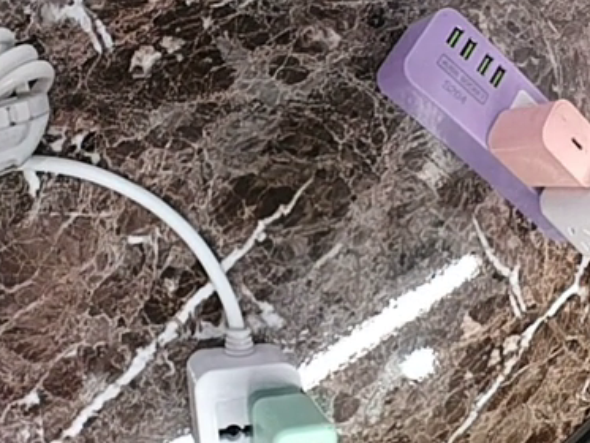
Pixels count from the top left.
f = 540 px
How far into the scene is point <109, 318>, counting from the camera?
a: 40.3 centimetres
b: 24.2 centimetres
Answer:
b: 24.2 centimetres
How far into the scene is point <223, 64>, counting from the camera?
a: 60.1 centimetres
b: 25.0 centimetres
c: 38.7 centimetres
Answer:
b: 25.0 centimetres
How far into the scene is point <46, 5>, counting from the camera?
a: 12.2 centimetres
b: 22.4 centimetres
Answer:
b: 22.4 centimetres
How far into the scene is point <421, 103>, counting from the camera?
a: 48.2 centimetres
b: 25.3 centimetres
Answer:
b: 25.3 centimetres
How far into the scene is point <374, 276>, counting from the camera?
a: 14.5 centimetres
b: 27.7 centimetres
c: 7.5 centimetres
d: 3.9 centimetres
Answer:
b: 27.7 centimetres
How far into the scene is point <114, 440>, counting from the camera?
a: 12.4 centimetres
b: 24.4 centimetres
Answer:
b: 24.4 centimetres
What's the depth of point <396, 307> in this frame?
a: 114.3 centimetres
b: 230.3 centimetres
c: 56.7 centimetres
d: 28.1 centimetres
Answer:
d: 28.1 centimetres
